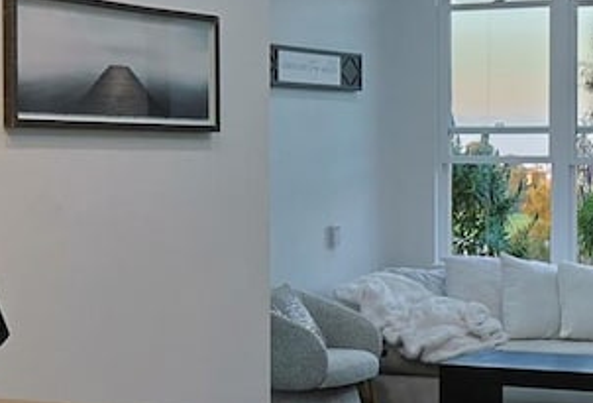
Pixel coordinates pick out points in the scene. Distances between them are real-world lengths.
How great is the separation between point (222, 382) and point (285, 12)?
3112 mm

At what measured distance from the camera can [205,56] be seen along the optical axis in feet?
16.3

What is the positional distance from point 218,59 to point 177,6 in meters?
0.25

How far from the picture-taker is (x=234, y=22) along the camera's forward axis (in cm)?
515

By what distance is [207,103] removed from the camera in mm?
4989

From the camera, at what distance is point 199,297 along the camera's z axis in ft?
16.3

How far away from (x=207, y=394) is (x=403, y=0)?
14.6ft

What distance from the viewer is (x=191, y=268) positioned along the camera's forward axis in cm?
494

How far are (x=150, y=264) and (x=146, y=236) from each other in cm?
9

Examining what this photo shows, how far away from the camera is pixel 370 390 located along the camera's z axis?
25.6ft

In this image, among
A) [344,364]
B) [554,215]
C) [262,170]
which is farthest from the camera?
[554,215]

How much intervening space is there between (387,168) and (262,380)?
3845mm

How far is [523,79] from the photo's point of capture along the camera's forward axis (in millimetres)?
8837

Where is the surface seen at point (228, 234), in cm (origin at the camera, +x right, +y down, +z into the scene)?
(-22, 11, 512)

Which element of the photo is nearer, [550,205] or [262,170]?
[262,170]

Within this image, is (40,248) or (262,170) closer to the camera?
(40,248)

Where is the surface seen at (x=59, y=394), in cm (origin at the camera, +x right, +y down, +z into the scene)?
(-65, 53, 439)

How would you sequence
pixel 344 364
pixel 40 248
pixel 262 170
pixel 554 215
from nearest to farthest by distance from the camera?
pixel 40 248
pixel 262 170
pixel 344 364
pixel 554 215

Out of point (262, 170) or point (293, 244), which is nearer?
point (262, 170)

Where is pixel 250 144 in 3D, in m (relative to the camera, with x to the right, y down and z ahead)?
(-0.15, -0.19, 5.25)

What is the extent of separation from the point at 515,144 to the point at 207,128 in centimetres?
415

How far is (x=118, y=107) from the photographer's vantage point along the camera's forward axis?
4.60 meters

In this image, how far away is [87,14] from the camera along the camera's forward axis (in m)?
4.48
